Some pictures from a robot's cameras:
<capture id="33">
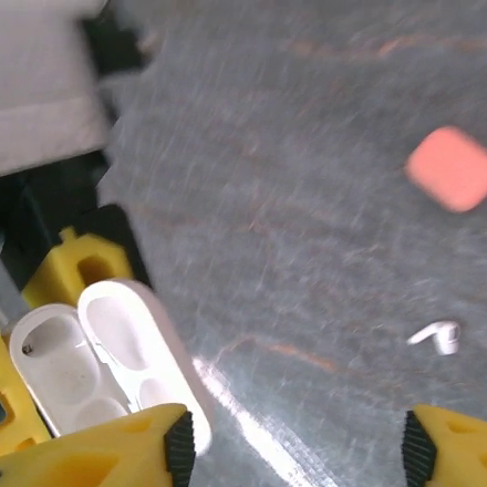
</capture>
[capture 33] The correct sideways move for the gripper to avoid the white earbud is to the left.
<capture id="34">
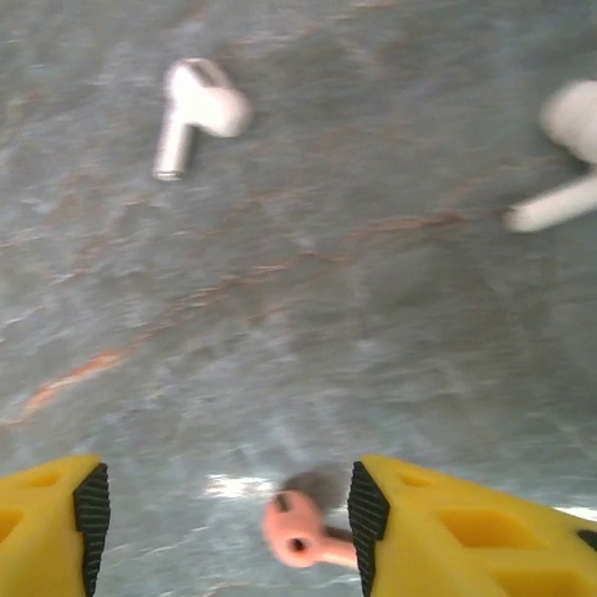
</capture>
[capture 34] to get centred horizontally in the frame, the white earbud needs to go right.
